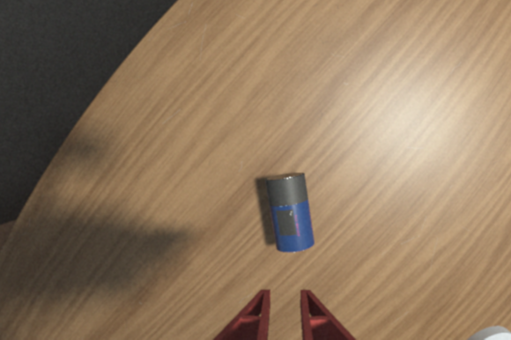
The side-to-side move that centers the gripper on the point at column 136, row 114 is 5.5 in to the left.
Only counting the approach direction, the battery near column 290, row 212 is forward of the fingertip plane by 5.1 in.
In my own camera frame, to point at the point at column 136, row 114 I have to go up.
